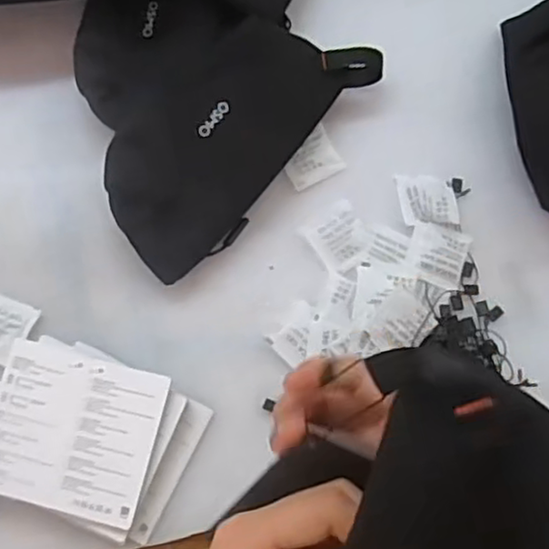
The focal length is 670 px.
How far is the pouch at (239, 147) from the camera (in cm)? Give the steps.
Edge pixels: (149, 270), (371, 48)
Physical span ≈ 20.9 cm
Apparent span = √((371 − 149)² + (270 − 48)²) = 314 px
Distance from the camera = focal length × physical span ÷ apparent span = 670 × 20.9 ÷ 314 = 44.6 cm
